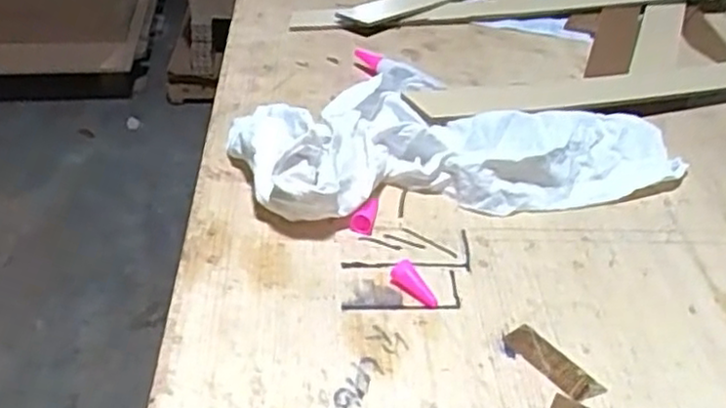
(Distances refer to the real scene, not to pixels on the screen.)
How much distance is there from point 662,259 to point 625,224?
3.8 cm

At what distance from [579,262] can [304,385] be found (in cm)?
20.2

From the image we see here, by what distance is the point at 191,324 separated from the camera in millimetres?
407

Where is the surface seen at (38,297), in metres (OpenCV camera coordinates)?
(-0.688, 0.197, 1.492)

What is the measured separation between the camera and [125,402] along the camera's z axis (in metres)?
1.310

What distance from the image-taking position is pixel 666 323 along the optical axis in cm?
42.4

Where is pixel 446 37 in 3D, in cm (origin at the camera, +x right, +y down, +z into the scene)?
(8.3, -16.6, 70.2)

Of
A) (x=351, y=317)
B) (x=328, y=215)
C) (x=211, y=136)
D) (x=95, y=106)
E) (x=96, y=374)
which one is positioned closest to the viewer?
(x=351, y=317)

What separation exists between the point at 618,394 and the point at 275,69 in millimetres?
403

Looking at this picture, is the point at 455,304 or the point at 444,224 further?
the point at 444,224

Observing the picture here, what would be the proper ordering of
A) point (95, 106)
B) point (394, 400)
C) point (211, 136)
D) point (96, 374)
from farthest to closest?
point (95, 106) > point (96, 374) > point (211, 136) > point (394, 400)

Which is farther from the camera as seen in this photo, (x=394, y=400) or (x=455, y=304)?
(x=455, y=304)

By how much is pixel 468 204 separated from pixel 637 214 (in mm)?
124

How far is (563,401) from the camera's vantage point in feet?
1.238

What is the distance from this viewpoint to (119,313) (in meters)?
1.438

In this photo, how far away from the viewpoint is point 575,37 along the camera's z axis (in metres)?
0.724

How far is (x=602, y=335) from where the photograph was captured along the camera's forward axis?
16.40 inches

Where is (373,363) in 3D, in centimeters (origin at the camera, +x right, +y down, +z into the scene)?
(0.6, 8.9, 39.2)

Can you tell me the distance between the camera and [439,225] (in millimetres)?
485

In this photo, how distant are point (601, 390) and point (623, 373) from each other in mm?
20

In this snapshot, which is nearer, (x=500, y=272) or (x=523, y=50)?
(x=500, y=272)

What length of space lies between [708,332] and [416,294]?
0.176 meters

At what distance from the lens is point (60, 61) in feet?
6.423
